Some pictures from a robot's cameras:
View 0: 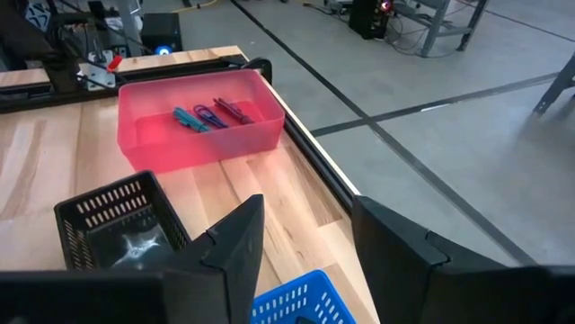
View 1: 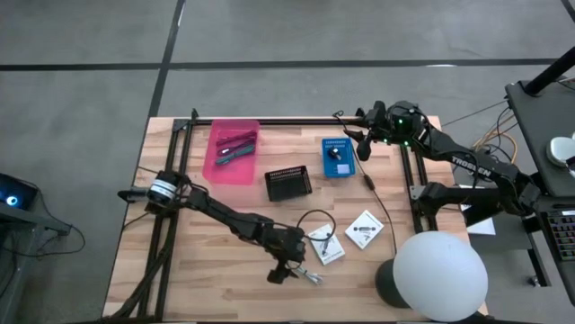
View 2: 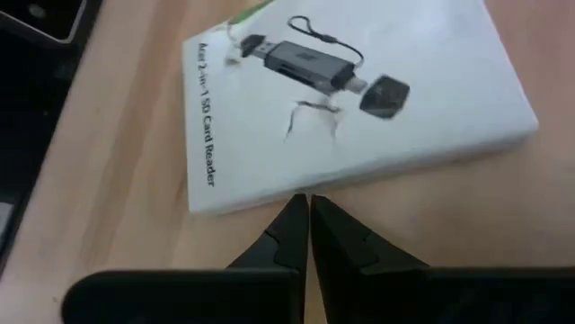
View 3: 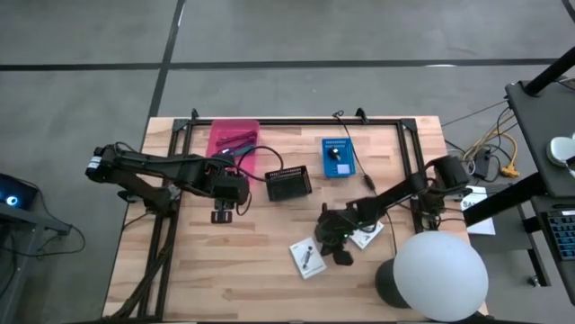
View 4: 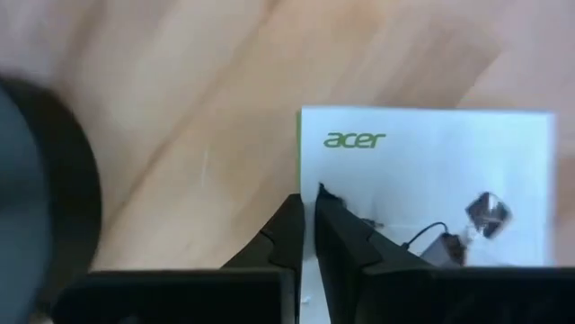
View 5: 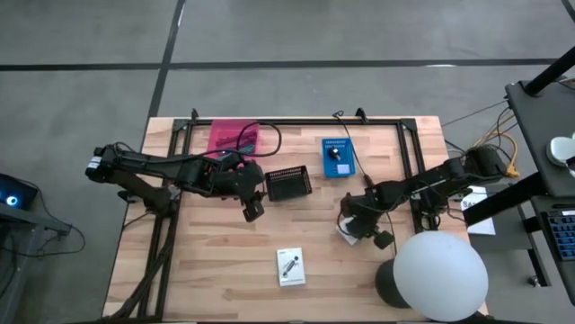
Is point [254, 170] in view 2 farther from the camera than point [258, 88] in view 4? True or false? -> False.
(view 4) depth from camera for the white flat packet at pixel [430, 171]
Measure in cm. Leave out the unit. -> 10
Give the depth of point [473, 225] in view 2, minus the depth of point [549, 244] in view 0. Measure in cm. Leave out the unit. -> -134
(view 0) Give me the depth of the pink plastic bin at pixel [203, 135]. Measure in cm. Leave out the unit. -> 43
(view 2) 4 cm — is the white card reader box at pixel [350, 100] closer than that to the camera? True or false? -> False.
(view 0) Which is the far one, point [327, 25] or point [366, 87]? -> point [327, 25]
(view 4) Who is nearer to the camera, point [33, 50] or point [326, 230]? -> point [326, 230]
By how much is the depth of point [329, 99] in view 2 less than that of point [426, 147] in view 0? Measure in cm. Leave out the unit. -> 182
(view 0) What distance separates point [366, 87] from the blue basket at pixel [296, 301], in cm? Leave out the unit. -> 240
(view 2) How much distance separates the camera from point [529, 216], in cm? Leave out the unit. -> 8
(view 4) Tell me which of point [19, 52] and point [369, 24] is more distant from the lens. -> point [19, 52]
